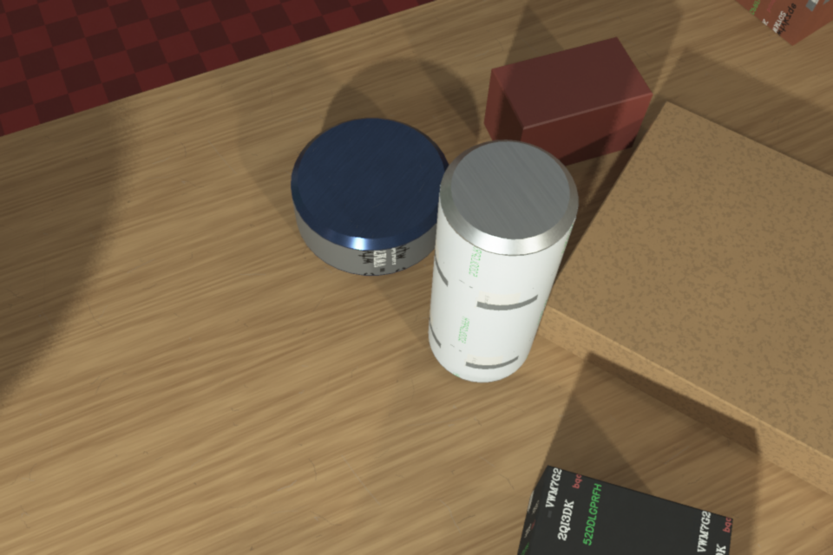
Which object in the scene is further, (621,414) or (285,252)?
(285,252)

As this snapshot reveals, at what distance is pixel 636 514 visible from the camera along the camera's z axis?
343 millimetres

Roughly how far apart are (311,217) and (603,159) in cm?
17.9

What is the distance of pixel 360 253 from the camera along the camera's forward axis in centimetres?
42.9

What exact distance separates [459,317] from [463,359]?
4.0 cm

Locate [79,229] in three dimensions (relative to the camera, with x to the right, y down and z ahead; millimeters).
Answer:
(-185, -26, 464)

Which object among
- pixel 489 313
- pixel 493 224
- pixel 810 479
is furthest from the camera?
pixel 810 479

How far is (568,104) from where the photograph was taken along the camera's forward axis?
1.482 feet

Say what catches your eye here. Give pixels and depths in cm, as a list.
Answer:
- can (369, 195): 43.7 cm

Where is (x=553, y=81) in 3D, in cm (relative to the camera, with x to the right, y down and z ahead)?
(7.4, -10.6, 45.9)

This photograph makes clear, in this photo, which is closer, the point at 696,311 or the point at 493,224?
the point at 493,224

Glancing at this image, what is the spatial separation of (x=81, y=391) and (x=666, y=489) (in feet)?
0.946

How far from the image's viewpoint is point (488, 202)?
317mm

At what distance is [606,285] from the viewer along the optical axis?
417 mm

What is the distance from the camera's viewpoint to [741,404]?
15.31 inches

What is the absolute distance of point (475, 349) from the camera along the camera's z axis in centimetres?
38.7

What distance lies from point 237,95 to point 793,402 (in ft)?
1.148

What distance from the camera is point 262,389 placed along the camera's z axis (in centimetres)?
42.1
